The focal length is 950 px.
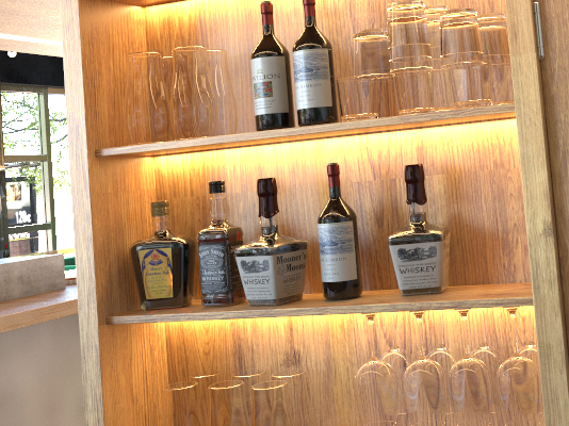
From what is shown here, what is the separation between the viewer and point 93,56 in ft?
7.53

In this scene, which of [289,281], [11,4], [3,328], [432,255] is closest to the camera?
[432,255]

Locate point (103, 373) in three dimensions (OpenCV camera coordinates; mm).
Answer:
(-390, 351, 2293)

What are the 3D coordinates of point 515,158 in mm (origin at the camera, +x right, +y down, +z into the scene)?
(500, -115, 2030)

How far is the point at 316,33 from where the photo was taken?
206 cm

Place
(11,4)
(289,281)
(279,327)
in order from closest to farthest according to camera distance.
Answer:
(289,281)
(279,327)
(11,4)

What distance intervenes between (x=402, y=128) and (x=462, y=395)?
0.60 metres

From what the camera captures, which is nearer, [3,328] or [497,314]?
[497,314]

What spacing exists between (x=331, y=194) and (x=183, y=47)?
47 centimetres

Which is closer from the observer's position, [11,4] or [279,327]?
[279,327]

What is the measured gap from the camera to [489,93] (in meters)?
1.85

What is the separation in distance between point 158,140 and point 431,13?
69 cm

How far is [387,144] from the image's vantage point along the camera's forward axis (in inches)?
85.5

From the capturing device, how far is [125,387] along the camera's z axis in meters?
2.35

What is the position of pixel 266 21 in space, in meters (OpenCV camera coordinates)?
(-0.04, -0.43, 2.15)

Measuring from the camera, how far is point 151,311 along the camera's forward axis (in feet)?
7.57

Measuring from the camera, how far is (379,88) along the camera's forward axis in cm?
217

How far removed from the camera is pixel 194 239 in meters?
2.34

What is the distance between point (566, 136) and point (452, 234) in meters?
0.43

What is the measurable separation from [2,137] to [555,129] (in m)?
8.17

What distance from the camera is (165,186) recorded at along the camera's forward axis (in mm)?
2464

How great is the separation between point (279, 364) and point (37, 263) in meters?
2.25

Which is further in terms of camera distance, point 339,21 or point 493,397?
point 339,21
